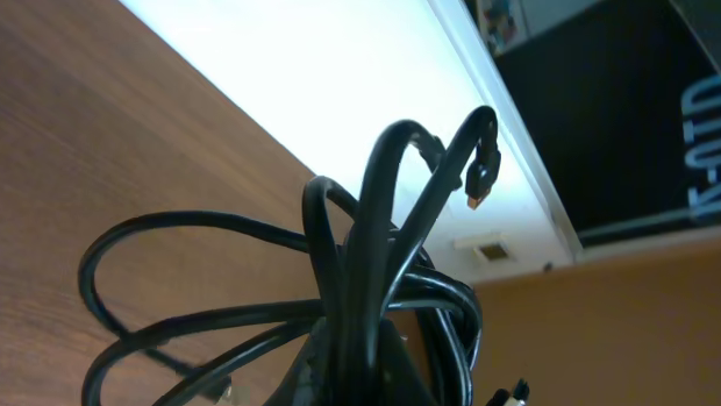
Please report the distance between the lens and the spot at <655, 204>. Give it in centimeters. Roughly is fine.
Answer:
The depth is 85 cm.
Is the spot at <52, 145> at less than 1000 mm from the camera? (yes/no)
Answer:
Yes.
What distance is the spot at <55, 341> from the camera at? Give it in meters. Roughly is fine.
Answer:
It's 0.38 m away.
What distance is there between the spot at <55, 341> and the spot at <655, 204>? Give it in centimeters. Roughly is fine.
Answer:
They're about 109 cm apart.
